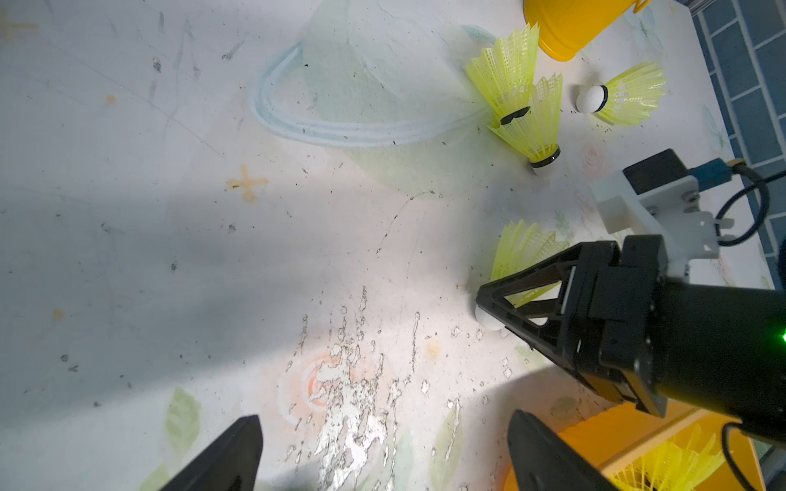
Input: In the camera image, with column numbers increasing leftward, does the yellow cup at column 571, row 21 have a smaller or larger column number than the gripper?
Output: smaller
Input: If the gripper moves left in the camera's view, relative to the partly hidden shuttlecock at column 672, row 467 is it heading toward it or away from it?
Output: away from it
